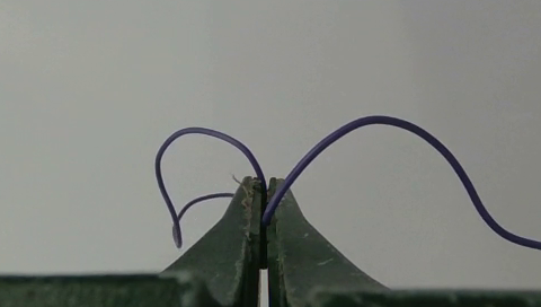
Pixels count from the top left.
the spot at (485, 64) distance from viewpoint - 453 millimetres.
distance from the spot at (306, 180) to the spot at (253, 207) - 358 millimetres.
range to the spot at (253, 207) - 117 millimetres.
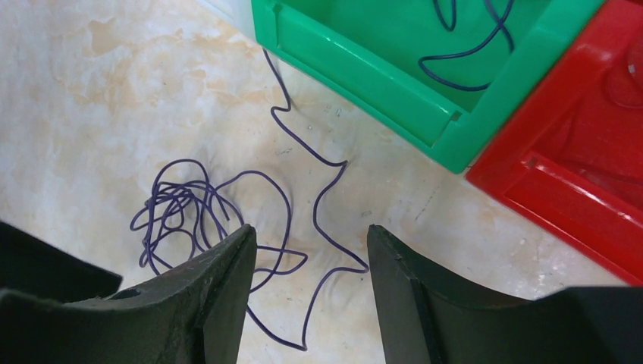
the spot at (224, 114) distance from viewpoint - 216 millimetres.
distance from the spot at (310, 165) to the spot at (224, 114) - 72 millimetres.
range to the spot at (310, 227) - 194 millimetres.
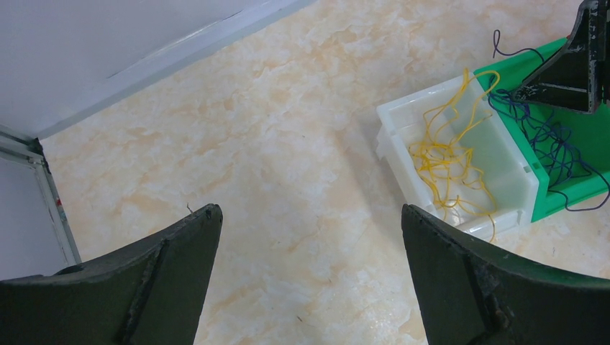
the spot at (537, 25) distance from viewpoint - 454 millimetres.
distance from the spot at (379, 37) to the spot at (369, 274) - 338 millimetres.
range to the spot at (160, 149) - 429 millimetres.
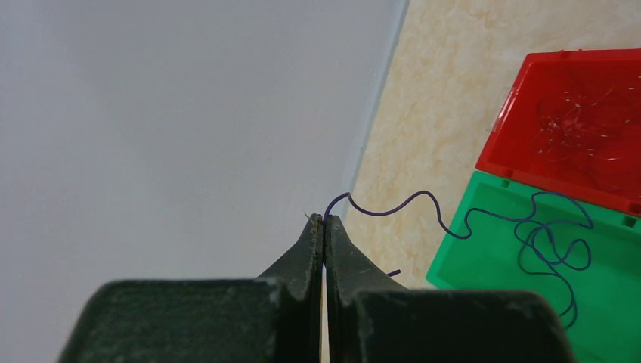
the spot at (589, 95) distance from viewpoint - 299 millimetres.
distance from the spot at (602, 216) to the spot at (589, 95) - 134 millimetres.
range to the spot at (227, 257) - 509 millimetres.
